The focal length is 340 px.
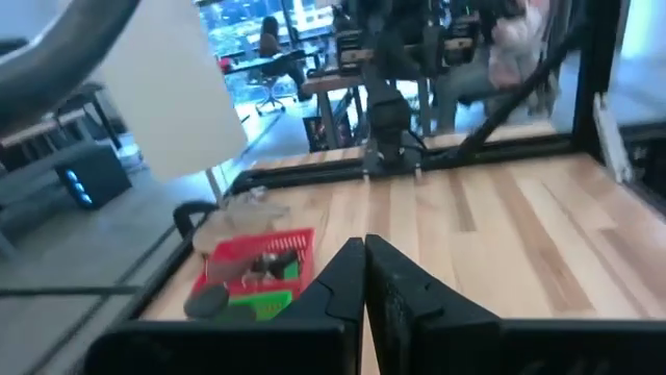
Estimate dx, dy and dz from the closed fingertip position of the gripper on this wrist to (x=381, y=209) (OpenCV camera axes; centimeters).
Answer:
(7.3, 1.6, 50.2)

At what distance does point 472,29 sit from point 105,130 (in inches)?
180.84

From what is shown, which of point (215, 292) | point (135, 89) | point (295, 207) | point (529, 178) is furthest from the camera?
point (295, 207)

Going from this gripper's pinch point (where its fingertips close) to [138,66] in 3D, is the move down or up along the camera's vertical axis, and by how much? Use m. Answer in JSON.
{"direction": "up", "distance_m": 0.175}

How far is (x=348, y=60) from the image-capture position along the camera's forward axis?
441 mm

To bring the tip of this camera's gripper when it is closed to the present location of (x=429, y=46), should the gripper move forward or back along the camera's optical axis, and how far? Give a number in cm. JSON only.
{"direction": "forward", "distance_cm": 29.6}

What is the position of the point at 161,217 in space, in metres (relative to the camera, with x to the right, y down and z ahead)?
(-1.435, 0.220, 2.776)

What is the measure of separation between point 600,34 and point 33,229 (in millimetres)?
4192

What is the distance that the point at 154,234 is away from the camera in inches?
100.02

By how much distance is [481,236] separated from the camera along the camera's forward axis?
48.9 centimetres

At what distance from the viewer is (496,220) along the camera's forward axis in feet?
1.69

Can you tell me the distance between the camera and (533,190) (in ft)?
1.85

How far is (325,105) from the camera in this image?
2.06 m

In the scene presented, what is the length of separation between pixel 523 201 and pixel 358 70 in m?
0.34

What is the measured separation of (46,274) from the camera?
2.35 metres

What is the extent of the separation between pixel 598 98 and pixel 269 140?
3.43m

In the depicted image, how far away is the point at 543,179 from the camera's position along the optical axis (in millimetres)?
586

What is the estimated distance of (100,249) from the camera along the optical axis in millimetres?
2511

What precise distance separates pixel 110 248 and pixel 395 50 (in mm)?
2783

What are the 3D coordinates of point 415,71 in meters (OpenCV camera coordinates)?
(0.094, -0.139, 0.393)

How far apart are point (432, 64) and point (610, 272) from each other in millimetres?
320

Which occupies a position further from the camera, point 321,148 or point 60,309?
point 321,148

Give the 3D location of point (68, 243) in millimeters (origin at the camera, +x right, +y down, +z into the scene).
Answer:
(-2191, 431, 2734)

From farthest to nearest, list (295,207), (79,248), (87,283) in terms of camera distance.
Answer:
(79,248) > (87,283) > (295,207)

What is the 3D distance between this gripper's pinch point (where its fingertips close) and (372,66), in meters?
0.39

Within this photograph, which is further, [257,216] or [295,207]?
[295,207]

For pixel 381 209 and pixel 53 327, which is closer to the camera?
pixel 381 209
